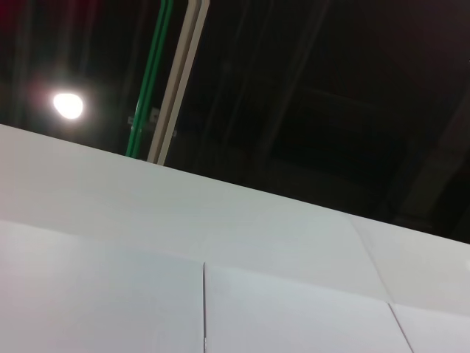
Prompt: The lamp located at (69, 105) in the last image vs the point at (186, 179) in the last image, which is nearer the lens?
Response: The point at (186, 179) in the last image

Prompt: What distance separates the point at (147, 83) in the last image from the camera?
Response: 2.28 metres

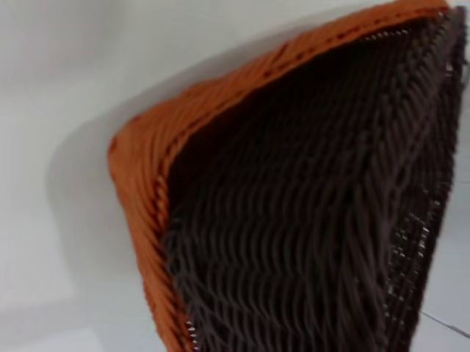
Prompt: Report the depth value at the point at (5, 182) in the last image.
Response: 0.24 metres

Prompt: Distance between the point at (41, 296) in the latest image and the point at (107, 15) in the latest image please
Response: 0.17 metres

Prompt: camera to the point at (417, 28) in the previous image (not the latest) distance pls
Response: 2.25 metres

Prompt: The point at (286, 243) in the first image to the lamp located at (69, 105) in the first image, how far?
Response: 1.72 metres

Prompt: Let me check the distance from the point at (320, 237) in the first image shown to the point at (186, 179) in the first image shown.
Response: 0.37 metres

